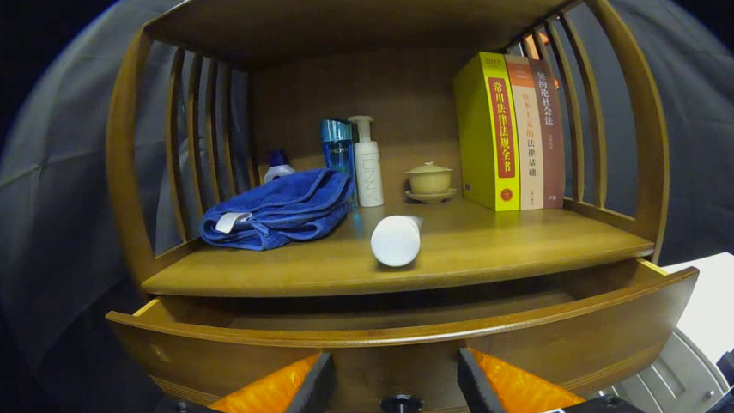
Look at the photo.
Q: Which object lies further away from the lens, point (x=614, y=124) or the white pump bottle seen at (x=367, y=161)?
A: point (x=614, y=124)
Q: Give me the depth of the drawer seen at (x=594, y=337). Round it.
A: about 13 cm
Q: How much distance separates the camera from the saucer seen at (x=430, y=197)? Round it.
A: about 50 cm
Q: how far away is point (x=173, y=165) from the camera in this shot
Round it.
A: about 34 cm
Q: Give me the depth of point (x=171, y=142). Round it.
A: about 33 cm
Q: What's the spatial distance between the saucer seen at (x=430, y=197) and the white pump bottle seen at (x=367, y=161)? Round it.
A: about 14 cm
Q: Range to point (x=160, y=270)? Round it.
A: about 28 cm
